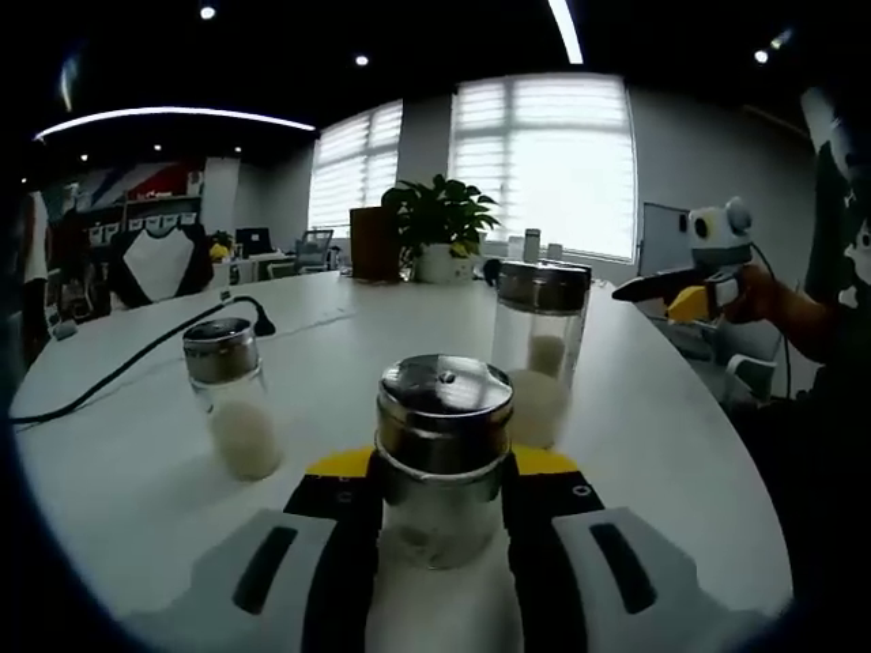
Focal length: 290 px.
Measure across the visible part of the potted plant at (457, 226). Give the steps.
True size ≈ 31.6 cm
Edge pixels: (399, 236), (496, 220)
Apparent size = √((496 - 399)² + (236 - 220)²) = 98 px
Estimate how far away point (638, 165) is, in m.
1.680
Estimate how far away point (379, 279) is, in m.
0.924
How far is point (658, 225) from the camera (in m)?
1.521
